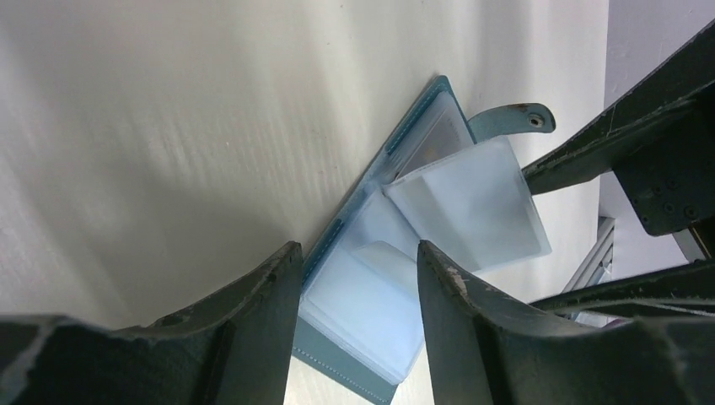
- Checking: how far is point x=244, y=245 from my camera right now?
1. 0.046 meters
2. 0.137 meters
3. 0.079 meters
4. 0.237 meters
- 2
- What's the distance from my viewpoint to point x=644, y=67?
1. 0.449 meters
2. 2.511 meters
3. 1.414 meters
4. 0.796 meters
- 1
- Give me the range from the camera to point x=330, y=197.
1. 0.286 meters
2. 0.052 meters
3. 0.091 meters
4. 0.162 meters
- 4
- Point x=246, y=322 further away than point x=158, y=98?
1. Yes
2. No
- 2
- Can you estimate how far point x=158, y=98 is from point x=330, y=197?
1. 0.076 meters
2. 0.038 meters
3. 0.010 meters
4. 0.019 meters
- 1
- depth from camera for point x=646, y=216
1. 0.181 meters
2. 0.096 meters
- 1
